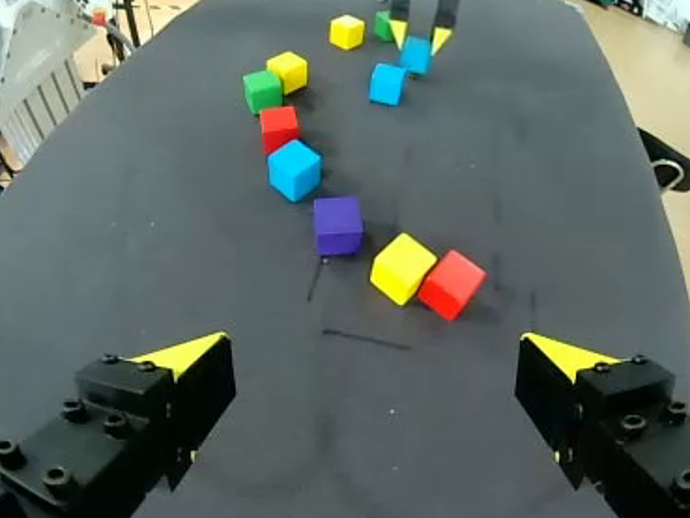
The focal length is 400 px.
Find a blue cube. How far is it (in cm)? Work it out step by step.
Pixel: (292, 163)
Opposite edges: (276, 152), (313, 189)
Size in pixels = sqrt((313 - 276)^2 + (189 - 152)^2) = 52 px
Actual size: about 4.1 cm
Distance = focal length * actual size / size in pixels = 400 * 4.1 / 52 = 31.5 cm
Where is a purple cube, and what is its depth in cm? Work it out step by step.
Pixel: (337, 214)
Opposite edges: (339, 197), (339, 255)
Size in pixels = 255 - 197 = 58 px
Actual size: about 4.0 cm
Distance = focal length * actual size / size in pixels = 400 * 4.0 / 58 = 27.6 cm
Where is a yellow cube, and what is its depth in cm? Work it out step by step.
Pixel: (401, 266)
Opposite edges: (382, 293), (419, 243)
Size in pixels = sqrt((419 - 382)^2 + (293 - 243)^2) = 62 px
Actual size: about 4.2 cm
Distance = focal length * actual size / size in pixels = 400 * 4.2 / 62 = 27.1 cm
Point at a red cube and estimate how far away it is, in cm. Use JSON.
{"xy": [445, 290], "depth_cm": 24.2}
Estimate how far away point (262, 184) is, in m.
0.312
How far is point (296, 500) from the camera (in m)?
0.173
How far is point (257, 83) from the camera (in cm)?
34.8
